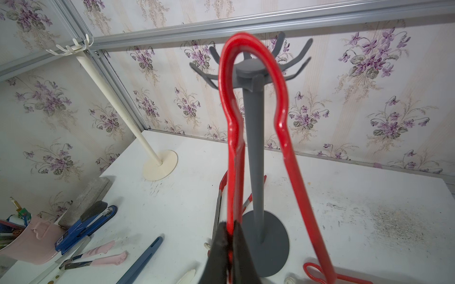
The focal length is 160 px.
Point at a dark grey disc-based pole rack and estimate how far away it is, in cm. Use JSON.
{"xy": [269, 235], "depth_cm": 40.7}
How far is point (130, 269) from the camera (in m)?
0.390
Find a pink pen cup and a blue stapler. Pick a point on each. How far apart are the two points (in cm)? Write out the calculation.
Pink pen cup: at (41, 237), depth ~ 42.7 cm
Blue stapler: at (97, 215), depth ~ 48.5 cm
Difference across the image ~ 10.4 cm
Depth difference = 48.5 - 42.7 = 5.8 cm
Distance = sqrt(difference across the image**2 + depth difference**2) = sqrt(10.4**2 + 5.8**2) = 11.9 cm
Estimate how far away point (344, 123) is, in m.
0.497
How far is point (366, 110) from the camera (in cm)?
45.2
